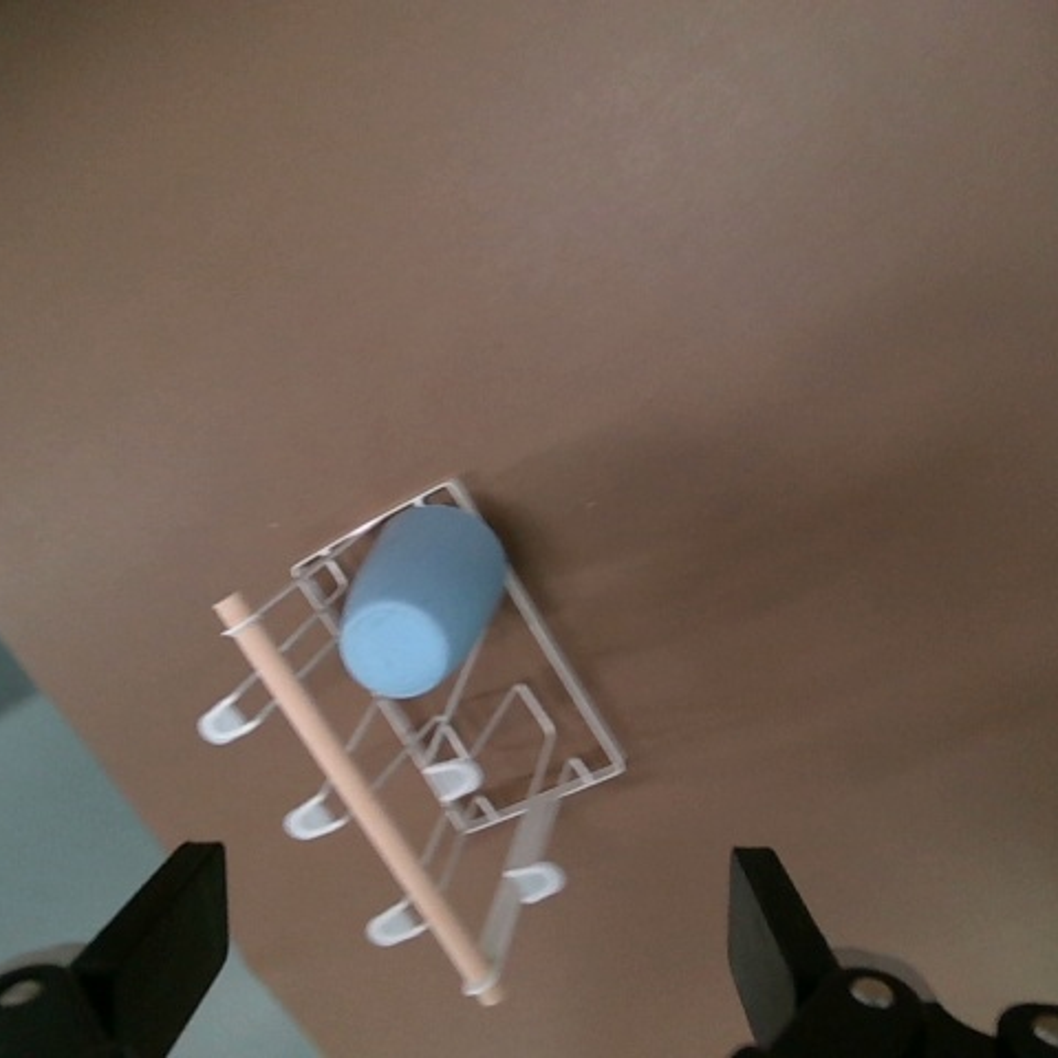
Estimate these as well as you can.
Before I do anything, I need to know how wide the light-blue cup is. approx. 2.7 inches
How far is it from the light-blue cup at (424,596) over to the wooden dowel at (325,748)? approx. 3.3 inches
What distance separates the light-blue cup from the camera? approx. 16.2 inches
